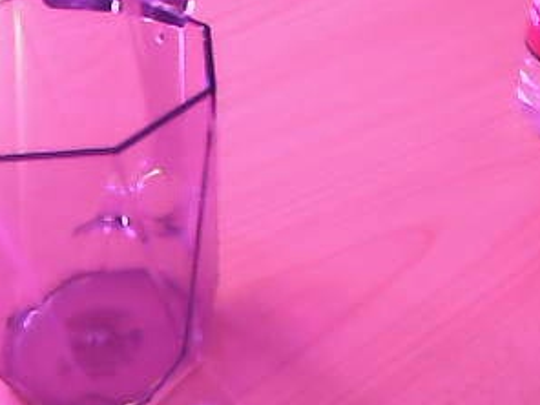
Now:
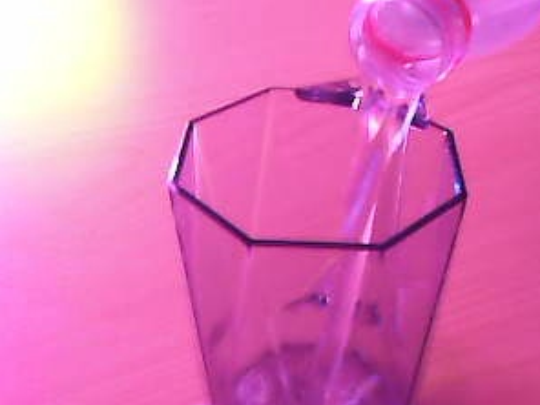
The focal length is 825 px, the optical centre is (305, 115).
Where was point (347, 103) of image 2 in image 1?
[106, 7]
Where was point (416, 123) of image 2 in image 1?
[171, 20]
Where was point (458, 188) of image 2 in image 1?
[208, 82]
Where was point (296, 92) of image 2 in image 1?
out of view
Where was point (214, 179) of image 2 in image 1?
out of view
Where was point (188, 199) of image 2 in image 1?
out of view
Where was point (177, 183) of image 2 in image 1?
out of view
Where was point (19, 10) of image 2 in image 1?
out of view
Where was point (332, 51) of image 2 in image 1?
out of view
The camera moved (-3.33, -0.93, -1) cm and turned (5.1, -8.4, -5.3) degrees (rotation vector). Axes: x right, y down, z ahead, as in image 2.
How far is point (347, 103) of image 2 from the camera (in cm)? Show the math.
Same point in image 1: (106, 7)
Lens distortion: small
Corrected for the turn = (106, 7) rotated by (-5.1, 8.4, 5.3) degrees = (239, 71)
Shift in x = 239 - 347 = -108 px
Pixels from centre = 239 - 305 = -66 px
Depth = (focal length × move right - pixels from centre × move ahead) / shift = (825 × (-3.33) - (-66) × (-1)) / (-108) = (-2747.25 - 66) / (-108) = -2813.25 / (-108) = 26.0 cm
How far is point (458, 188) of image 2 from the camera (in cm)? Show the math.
Same point in image 1: (208, 82)
Lens distortion: small
Corrected for the turn = (208, 82) rotated by (-5.1, 8.4, 5.3) degrees = (329, 152)
Shift in x = 329 - 458 = -129 px
Pixels from centre = 329 - 305 = 24 px
Depth = (focal length × move right - pixels from centre × move ahead) / shift = (825 × (-3.33) - 24 × (-1)) / (-129) = (-2747.25 - (-24)) / (-129) = -2723.25 / (-129) = 21.1 cm
